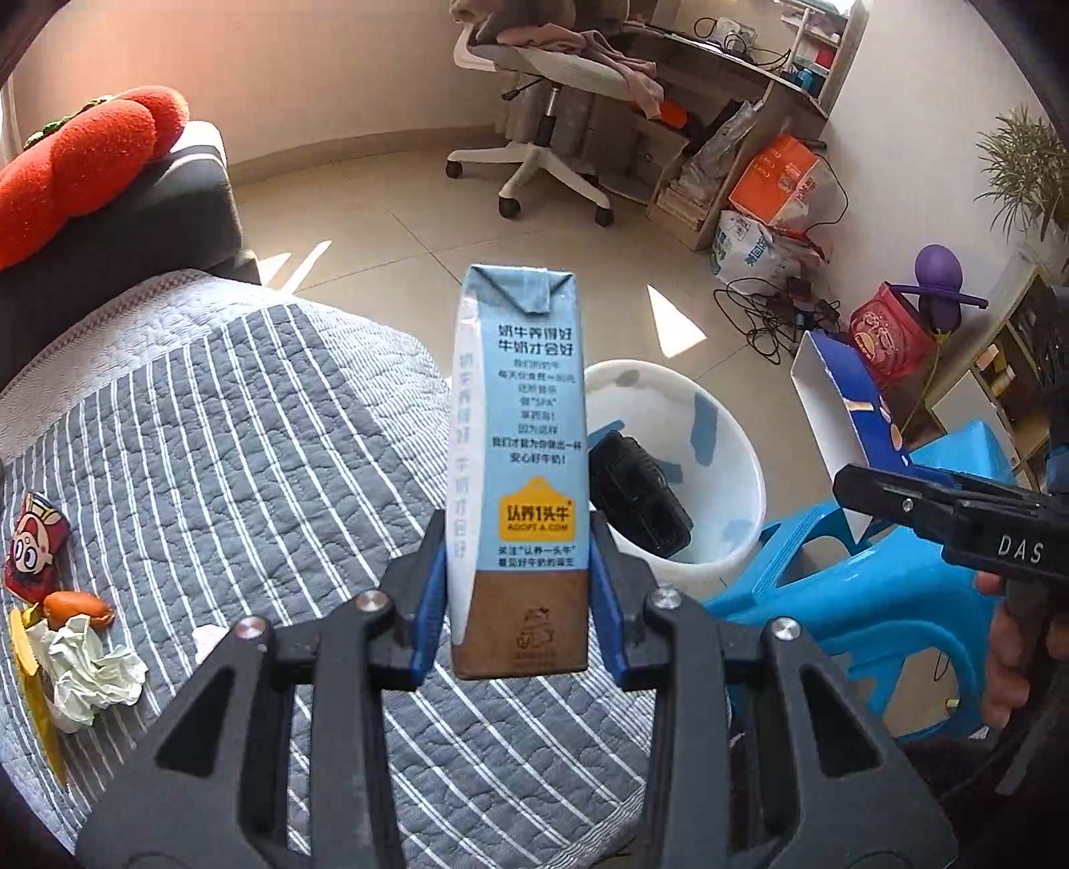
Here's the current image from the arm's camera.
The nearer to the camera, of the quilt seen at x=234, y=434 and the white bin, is the quilt.
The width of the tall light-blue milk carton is four centimetres.
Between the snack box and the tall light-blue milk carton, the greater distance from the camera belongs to the snack box.
